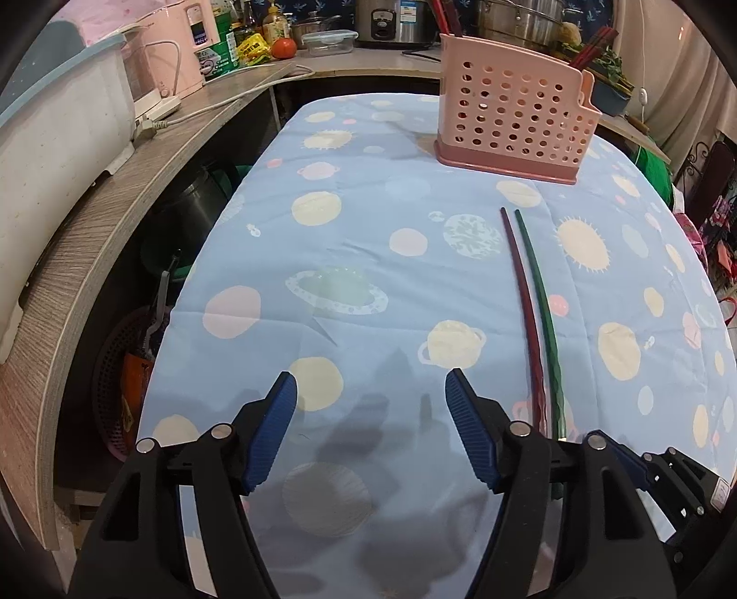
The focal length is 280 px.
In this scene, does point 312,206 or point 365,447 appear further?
point 312,206

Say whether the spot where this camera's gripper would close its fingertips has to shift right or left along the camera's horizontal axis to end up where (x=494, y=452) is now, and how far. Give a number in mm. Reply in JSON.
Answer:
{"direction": "right", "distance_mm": 36}

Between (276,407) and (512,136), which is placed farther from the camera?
(512,136)

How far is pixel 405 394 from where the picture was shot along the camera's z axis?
155 mm

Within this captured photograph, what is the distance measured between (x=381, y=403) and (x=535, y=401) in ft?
0.316

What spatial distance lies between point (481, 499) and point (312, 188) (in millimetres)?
284

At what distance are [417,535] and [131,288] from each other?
63.5 cm

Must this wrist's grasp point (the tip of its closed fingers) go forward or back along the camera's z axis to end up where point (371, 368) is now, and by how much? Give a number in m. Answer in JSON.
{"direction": "forward", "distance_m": 0.034}

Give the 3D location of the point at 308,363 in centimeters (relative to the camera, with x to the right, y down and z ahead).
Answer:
(-3.7, 3.9, 16.7)

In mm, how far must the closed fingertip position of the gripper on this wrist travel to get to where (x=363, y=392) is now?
33

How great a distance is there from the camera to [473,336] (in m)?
0.172

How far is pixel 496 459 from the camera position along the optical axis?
0.064 metres

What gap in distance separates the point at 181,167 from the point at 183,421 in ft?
0.790

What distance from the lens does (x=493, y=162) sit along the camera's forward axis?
262 millimetres

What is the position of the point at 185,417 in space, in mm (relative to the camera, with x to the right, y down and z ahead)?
(-122, 79, 147)

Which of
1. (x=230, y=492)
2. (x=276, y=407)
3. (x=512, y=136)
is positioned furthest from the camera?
(x=512, y=136)

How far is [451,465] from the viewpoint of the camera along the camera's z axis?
0.433 ft

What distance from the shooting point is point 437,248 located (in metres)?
0.211

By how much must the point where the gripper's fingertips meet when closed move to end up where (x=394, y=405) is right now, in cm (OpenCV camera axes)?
(1.4, 2.6, 2.2)

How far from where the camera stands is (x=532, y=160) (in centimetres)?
24.7

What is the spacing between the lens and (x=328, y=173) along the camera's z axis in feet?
0.889

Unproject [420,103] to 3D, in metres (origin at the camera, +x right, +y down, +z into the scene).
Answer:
(0.086, -0.327, 0.388)

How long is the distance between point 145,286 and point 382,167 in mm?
501

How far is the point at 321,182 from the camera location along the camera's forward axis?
26.3 cm

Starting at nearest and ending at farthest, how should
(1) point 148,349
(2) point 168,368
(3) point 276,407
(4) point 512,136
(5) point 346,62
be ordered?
(3) point 276,407, (2) point 168,368, (4) point 512,136, (1) point 148,349, (5) point 346,62

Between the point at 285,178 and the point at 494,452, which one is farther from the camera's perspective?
the point at 285,178

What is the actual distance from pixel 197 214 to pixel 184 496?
448mm
